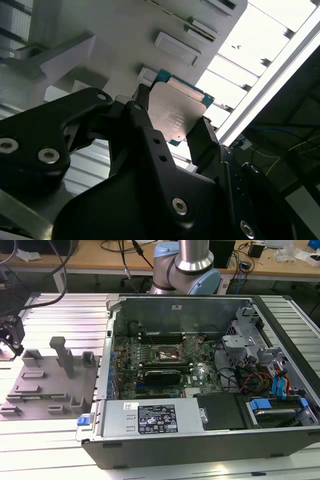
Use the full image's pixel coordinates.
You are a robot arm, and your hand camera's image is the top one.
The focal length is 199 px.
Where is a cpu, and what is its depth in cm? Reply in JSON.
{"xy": [176, 107], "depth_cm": 14.2}
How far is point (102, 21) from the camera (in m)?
0.23
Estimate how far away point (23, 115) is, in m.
0.07
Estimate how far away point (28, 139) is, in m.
0.06
